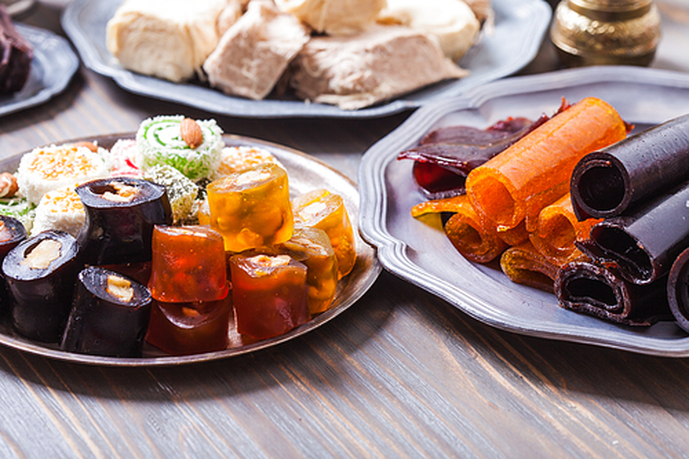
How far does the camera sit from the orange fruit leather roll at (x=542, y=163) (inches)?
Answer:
16.6 in.
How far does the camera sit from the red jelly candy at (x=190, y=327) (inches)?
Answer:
15.1 in.
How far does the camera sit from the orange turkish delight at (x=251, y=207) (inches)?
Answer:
15.8 in.
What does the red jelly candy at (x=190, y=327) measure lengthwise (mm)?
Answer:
33 mm.
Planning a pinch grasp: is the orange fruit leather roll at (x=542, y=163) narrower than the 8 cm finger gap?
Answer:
Yep.
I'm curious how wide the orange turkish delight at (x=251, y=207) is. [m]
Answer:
0.036 m.
